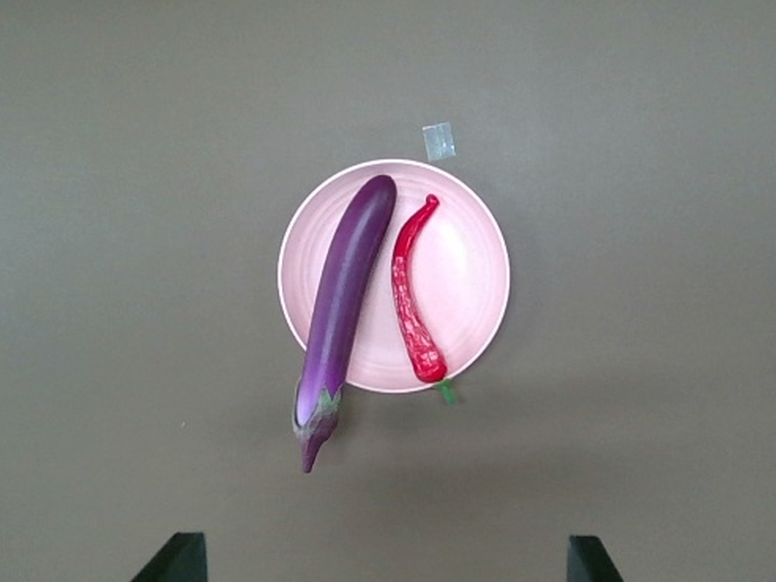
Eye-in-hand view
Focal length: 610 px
The pink plate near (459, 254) lies to the gripper's right.
Only counting the approach direction, the red chili pepper is forward of the fingertip plane by 34.7 cm.
With respect to the fingers, the purple eggplant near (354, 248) is located on the left.
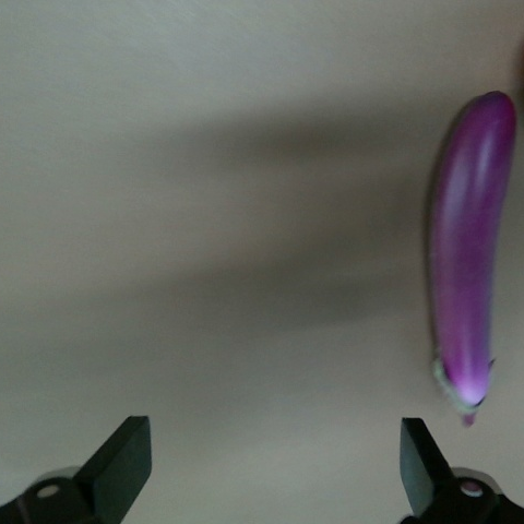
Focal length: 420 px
The purple eggplant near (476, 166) lies to the gripper's right.
Only counting the approach direction, the purple eggplant is forward of the fingertip plane by 7.4 cm.
